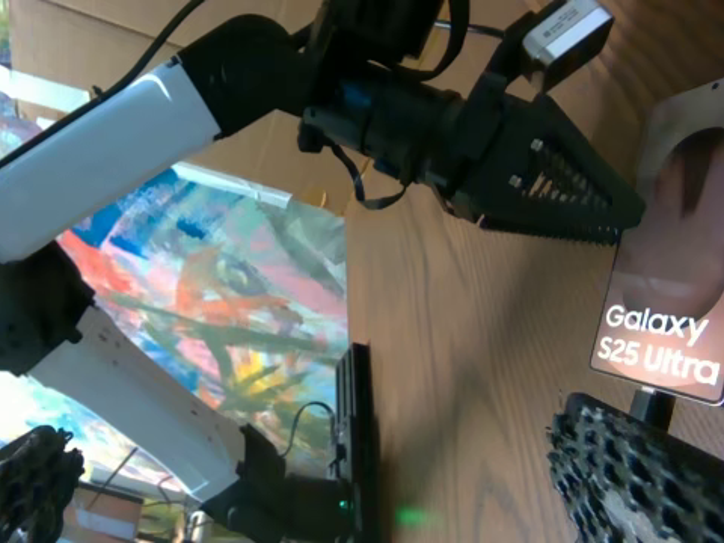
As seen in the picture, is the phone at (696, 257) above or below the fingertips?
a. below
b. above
b. above

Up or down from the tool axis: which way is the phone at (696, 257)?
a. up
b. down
b. down

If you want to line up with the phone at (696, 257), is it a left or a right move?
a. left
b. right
b. right

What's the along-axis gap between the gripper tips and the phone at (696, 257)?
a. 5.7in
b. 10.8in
a. 5.7in

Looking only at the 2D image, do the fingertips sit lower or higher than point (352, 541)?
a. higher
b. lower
a. higher

